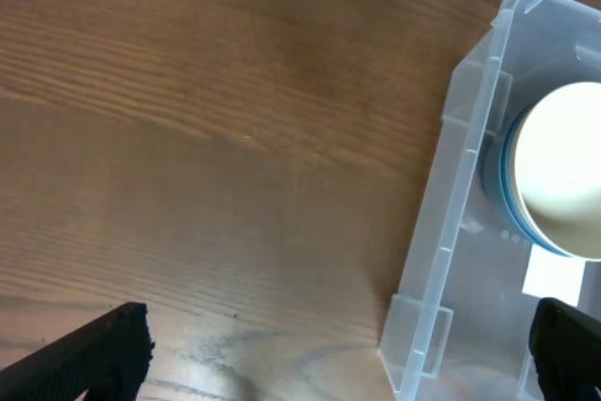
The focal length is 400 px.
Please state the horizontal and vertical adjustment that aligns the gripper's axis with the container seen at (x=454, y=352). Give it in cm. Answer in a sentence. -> It's 14.0 centimetres right and 29.9 centimetres down in the gripper's frame.
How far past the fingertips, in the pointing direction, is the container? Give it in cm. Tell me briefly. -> 24.7 centimetres or so.
